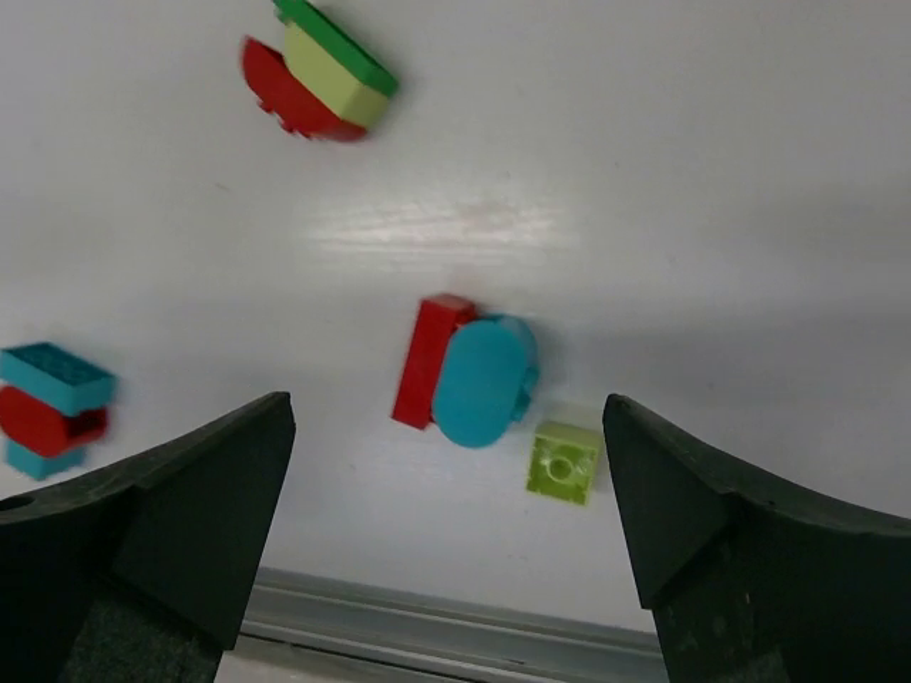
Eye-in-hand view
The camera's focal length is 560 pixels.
Operator: With image x growing to the right, if the target is the yellow-green brick located at (352, 100) and the gripper is at the green brick located at (564, 451), is the error (target x minus gripper x) positive or negative?
A) negative B) positive
Robot: A
Operator: If the image were displayed upside down on a monitor, which of the green brick located at (564, 451) or the yellow-green brick located at (352, 100) would a viewer see further up the screen?
A) the yellow-green brick B) the green brick
Robot: B
Operator: If you cut the photo vertically between the yellow-green brick located at (352, 100) and the green brick located at (564, 451), would the green brick located at (564, 451) be on the right-hand piece?
A) yes B) no
Robot: A
